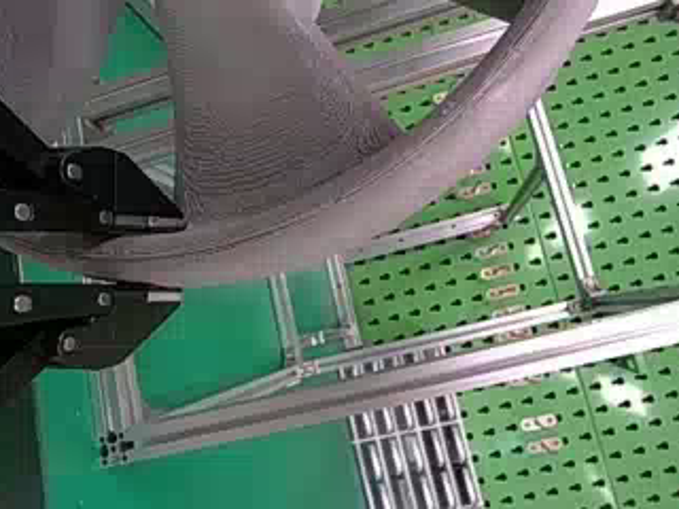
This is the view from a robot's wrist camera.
- Of the point at (145, 153) and the point at (658, 281), which one is farther from the camera?
a. the point at (658, 281) b. the point at (145, 153)
- a
- how far between the point at (39, 463) and the point at (153, 372)
a. 11.3 cm b. 6.5 cm
- a
- Of the point at (514, 259) and the point at (153, 372), which lies nearer to the camera?
a. the point at (153, 372) b. the point at (514, 259)
- a
- What is the depth value of the point at (96, 471)?
a. 28.3 cm b. 56.5 cm c. 14.2 cm
- a
- What's the depth to the point at (648, 100)?
a. 165.0 cm b. 102.7 cm
- b
